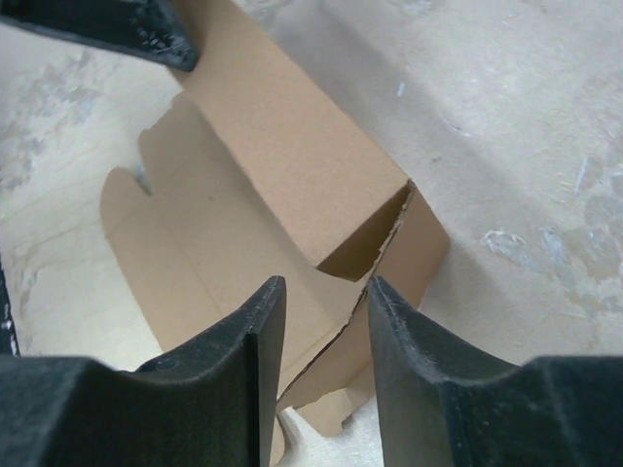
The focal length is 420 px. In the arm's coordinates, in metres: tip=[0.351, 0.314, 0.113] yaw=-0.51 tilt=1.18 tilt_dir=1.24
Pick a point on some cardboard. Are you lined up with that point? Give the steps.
Cardboard: pixel (272, 195)
Going straight down, the gripper lands at: (397, 306)
Gap right in the image: about -0.026 m
Gap up in the image: about 0.038 m
Image right, in the arm's axes = (cos(yaw), sin(yaw)) = (cos(-0.51), sin(-0.51)) = (0.873, -0.488)
Image up, in the arm's axes = (-sin(yaw), cos(yaw)) = (0.488, 0.873)
Move = gap right * image right + gap up * image up = -0.026 * (0.873, -0.488) + 0.038 * (0.488, 0.873) = (-0.004, 0.046) m
New position = tip + move = (0.351, 0.314) + (-0.004, 0.046) = (0.347, 0.360) m
Length of the move = sqrt((-0.004)^2 + 0.046^2) = 0.046 m
Lined up (within 0.02 m)? 0.046 >= 0.02, so no
